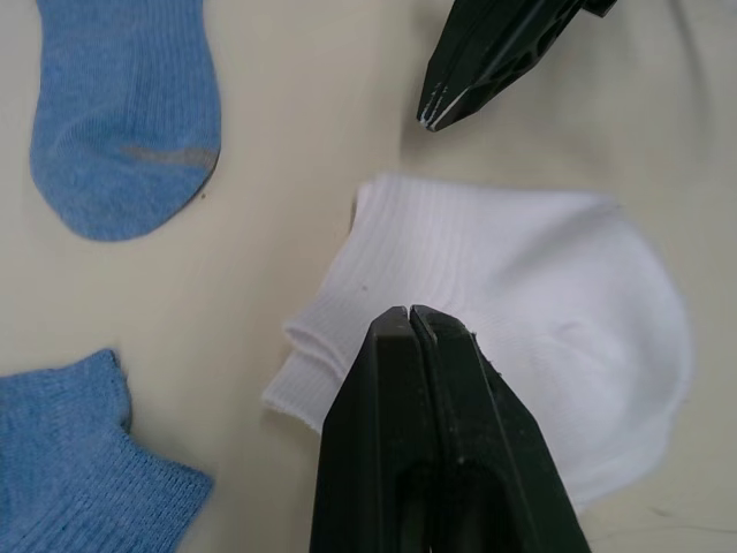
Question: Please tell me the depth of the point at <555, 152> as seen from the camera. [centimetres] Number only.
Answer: 18.0

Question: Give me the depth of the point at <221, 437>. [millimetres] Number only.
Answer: 135

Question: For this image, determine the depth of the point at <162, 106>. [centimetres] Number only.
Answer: 19.0

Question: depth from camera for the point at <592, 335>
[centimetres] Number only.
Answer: 12.3

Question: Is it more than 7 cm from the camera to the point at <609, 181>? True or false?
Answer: True.

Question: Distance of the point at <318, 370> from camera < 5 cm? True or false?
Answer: False.

